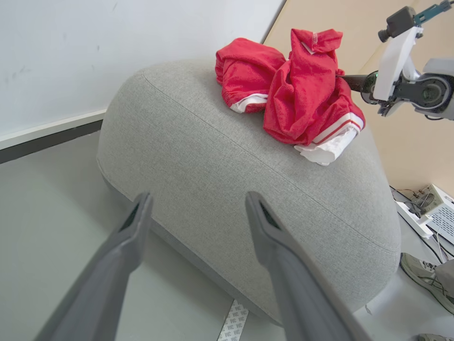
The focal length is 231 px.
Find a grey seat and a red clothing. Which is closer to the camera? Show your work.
Grey seat: pixel (222, 155), depth ~ 34.5 cm
Red clothing: pixel (297, 90), depth ~ 31.0 cm
Compare the depths: 31.0 < 34.5
Closer: red clothing
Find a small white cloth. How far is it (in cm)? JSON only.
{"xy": [323, 150], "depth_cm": 31.6}
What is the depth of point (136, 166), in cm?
40.9
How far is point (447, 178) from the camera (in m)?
1.22
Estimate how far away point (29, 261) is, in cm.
41.0
